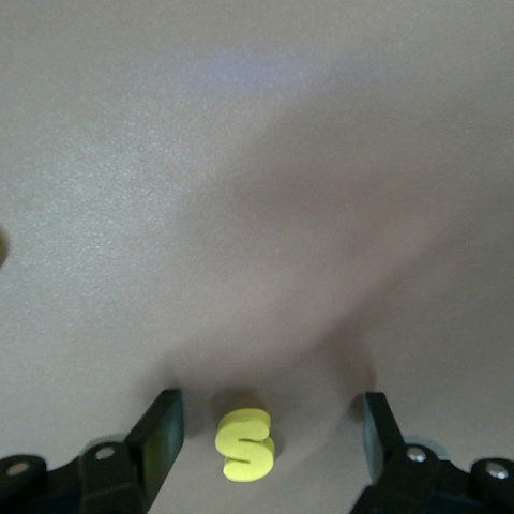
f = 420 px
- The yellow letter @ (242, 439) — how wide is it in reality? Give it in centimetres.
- Best guess: 1.9 cm.
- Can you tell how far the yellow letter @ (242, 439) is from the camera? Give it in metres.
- 0.144 m from the camera.
